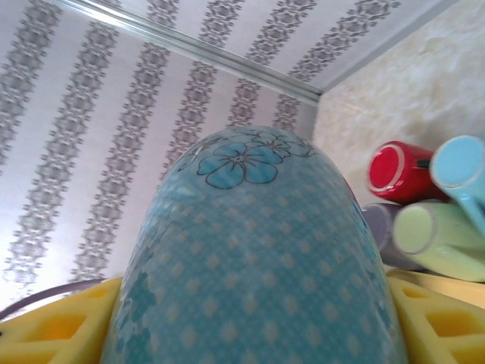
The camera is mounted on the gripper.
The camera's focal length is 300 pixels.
Suppose a check flags an error unless the teal mug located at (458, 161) sits left of the gripper from the camera's view. Would the check pass? -> No.
If the photo is trimmed a little at a time from the top, which of the teal mug or the pale green cup gets cut off first? -> The teal mug.
Using screen coordinates where y increases downward, is the dy needed to move a cursor from the teal mug to the pale green cup positive or negative? -> Positive.
If the gripper pushed the teal mug sideways away from itself, which way would the teal mug slide, left or right, from the camera's view? -> Right.
Gust hitting the pale green cup on its centre-facing side: would it move left or right in the photo? -> Right.
